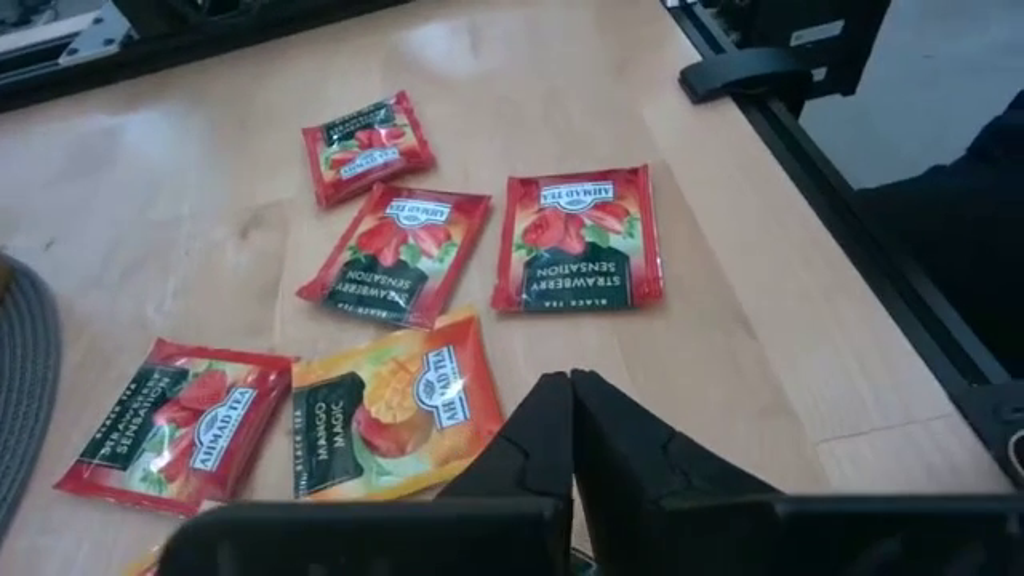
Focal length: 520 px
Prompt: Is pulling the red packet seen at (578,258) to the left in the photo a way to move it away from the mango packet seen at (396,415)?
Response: No

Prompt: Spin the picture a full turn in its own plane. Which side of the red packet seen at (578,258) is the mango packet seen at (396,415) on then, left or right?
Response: Left

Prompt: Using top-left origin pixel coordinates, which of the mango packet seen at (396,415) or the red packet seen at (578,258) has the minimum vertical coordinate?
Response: The red packet

